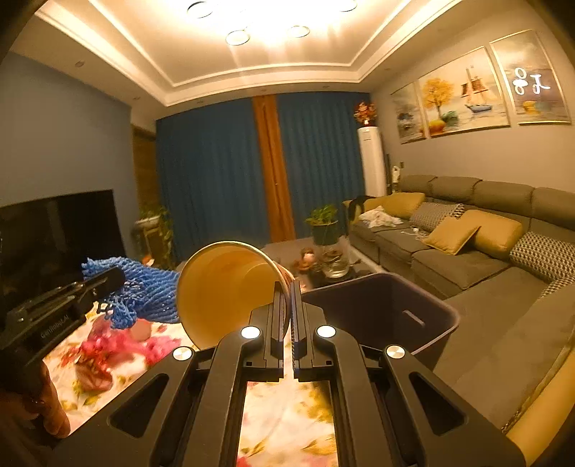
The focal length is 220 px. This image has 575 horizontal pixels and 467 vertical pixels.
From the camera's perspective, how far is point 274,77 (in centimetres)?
258.3

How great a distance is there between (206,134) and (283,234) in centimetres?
200.6

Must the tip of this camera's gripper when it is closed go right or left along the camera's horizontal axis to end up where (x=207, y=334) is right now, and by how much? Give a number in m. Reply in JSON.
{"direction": "left", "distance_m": 0.051}

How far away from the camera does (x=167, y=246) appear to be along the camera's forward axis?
7.489ft

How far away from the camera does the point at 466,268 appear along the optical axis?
3.438 ft

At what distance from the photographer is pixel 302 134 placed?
3.202 metres

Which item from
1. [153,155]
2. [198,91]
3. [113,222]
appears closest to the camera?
[113,222]

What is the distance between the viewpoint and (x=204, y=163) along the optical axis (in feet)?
10.258

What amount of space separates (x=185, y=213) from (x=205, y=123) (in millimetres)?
1455

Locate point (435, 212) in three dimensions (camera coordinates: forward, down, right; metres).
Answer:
(1.802, -0.222, 1.441)

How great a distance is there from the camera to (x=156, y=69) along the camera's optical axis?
1.700m

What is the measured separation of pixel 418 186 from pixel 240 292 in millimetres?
2806

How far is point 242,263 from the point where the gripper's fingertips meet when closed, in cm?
3.5

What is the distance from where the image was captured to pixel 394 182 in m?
3.107

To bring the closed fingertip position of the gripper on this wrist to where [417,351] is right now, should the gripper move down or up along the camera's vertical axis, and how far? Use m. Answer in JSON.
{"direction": "down", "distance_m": 0.108}

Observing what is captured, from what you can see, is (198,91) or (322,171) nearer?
(198,91)

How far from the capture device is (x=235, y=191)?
3.270 metres

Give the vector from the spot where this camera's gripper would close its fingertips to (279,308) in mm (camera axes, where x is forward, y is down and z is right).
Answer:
(-33, -3, -5)

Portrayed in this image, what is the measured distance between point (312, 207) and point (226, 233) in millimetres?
1401

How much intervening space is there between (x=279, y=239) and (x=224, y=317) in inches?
131.82

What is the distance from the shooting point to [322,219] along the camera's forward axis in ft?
5.146

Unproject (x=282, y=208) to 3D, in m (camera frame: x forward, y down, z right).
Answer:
(3.391, -0.404, -0.071)

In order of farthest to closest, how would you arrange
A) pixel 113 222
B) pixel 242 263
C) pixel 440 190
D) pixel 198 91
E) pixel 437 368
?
1. pixel 198 91
2. pixel 440 190
3. pixel 113 222
4. pixel 437 368
5. pixel 242 263

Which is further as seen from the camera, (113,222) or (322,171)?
(322,171)

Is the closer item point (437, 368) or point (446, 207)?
point (437, 368)

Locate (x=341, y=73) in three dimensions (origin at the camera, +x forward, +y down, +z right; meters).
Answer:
(2.637, -2.446, 0.833)

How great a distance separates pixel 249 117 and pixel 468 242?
3.254 meters
